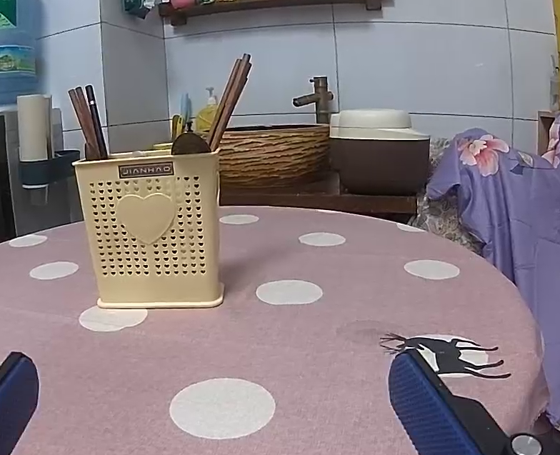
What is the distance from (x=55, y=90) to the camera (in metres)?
1.115

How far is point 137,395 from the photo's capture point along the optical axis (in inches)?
11.36

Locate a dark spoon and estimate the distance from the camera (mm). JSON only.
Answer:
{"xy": [188, 142], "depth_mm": 390}

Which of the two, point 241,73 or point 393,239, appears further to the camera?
point 393,239

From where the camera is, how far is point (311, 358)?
34.2cm

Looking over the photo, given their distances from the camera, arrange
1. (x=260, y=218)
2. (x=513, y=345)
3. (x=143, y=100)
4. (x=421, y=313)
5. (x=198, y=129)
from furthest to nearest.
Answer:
(x=198, y=129), (x=143, y=100), (x=260, y=218), (x=421, y=313), (x=513, y=345)

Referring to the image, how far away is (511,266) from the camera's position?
2.743 ft

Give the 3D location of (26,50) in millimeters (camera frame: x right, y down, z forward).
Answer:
(-672, -490, 976)

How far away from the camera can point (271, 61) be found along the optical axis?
1386 mm

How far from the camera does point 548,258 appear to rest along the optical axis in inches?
33.69

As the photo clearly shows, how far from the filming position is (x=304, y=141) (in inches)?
41.73

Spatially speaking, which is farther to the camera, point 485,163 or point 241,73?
point 485,163

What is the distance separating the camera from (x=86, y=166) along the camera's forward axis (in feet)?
1.273

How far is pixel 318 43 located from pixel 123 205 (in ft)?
3.738

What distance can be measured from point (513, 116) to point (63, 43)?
142.2 cm

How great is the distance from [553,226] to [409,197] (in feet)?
1.192

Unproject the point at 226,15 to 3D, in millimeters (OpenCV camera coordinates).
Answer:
(-164, -723, 1366)

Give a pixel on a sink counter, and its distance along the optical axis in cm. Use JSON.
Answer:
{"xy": [320, 190], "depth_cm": 104.7}

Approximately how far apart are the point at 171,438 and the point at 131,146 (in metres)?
1.139
